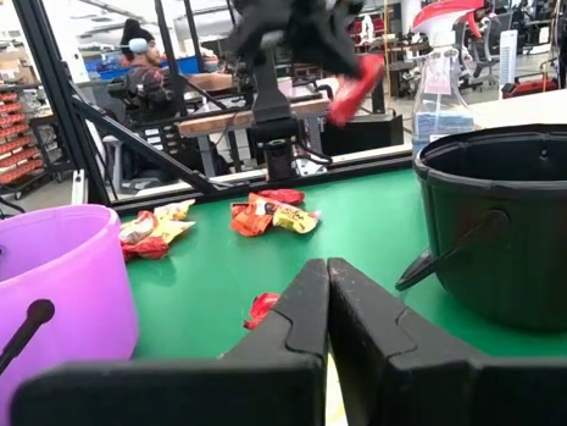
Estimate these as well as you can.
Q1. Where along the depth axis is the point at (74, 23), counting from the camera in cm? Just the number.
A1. 437.9

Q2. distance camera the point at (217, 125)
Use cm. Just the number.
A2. 201.2

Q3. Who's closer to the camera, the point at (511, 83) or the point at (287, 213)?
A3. point at (287, 213)

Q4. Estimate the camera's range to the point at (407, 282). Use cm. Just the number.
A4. 38.8

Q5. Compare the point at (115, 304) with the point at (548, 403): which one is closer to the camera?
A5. point at (548, 403)

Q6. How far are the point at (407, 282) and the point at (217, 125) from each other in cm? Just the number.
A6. 176.4

